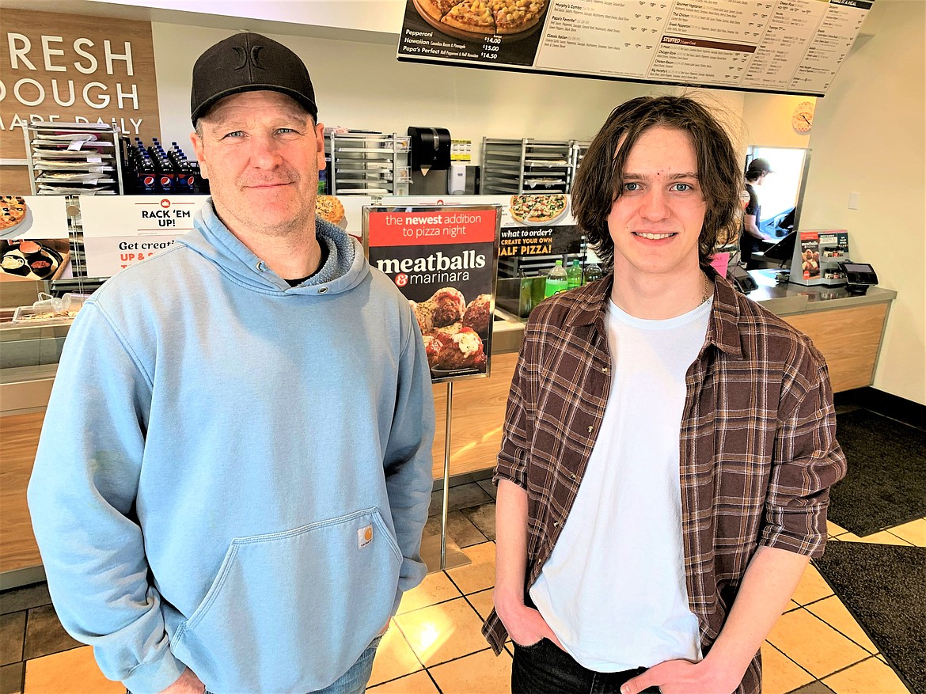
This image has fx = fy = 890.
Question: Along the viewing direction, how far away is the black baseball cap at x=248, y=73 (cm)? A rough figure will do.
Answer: 158 centimeters

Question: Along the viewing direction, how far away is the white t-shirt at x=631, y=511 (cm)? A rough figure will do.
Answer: 167 centimeters

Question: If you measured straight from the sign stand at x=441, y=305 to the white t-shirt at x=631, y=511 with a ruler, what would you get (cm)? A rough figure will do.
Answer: 99 centimeters

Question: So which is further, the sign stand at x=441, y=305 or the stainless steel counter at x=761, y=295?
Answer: the stainless steel counter

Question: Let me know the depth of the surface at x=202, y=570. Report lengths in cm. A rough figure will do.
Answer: 161 centimeters

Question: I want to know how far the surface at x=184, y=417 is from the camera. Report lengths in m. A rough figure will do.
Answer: 1.57 meters

